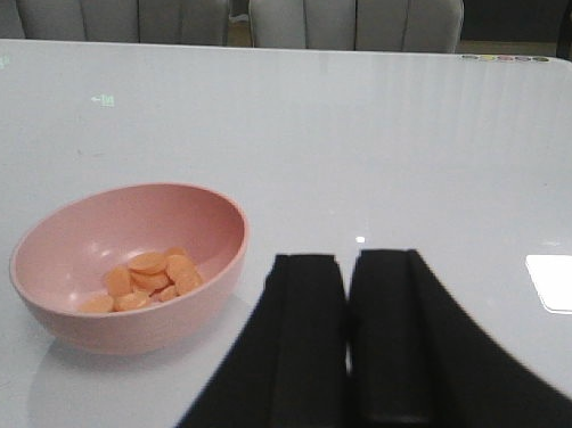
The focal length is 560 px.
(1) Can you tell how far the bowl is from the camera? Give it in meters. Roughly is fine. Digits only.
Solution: 0.35
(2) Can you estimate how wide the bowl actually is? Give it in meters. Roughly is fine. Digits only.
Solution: 0.12
